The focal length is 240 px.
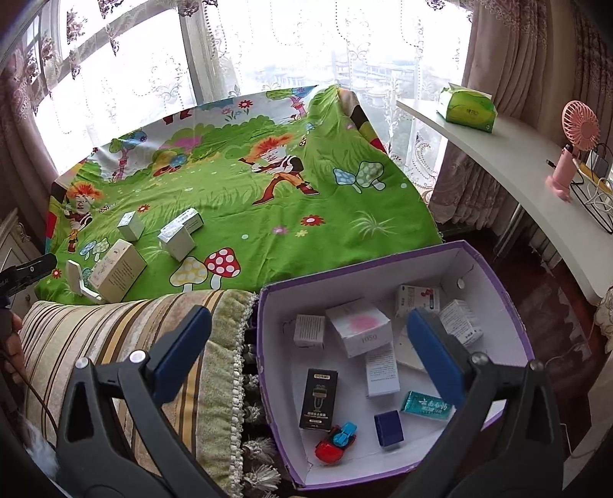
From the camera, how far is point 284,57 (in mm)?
572

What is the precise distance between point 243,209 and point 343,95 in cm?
32.6

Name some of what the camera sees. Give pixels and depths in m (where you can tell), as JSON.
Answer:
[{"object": "toy car", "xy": [336, 442]}, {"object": "purple storage box", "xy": [390, 268], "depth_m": 0.304}]

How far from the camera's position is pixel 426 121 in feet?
1.48

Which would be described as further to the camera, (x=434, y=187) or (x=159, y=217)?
(x=434, y=187)

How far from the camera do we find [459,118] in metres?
0.41

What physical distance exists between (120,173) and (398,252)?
0.80m

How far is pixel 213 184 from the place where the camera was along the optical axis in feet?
1.55

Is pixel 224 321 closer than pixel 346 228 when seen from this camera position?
Yes

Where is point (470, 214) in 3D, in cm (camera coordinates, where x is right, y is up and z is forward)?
(79.1, 11.7, 96.8)

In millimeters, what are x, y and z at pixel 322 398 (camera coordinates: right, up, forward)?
(14, -196, 239)

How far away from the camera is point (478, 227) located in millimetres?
986

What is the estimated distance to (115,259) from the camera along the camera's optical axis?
10.51 inches

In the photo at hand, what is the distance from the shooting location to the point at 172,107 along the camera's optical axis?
2.011 ft

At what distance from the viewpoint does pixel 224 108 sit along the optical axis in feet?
2.03

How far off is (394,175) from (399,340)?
0.874 feet

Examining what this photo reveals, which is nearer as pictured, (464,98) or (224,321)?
(224,321)

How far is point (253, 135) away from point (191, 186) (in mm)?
222
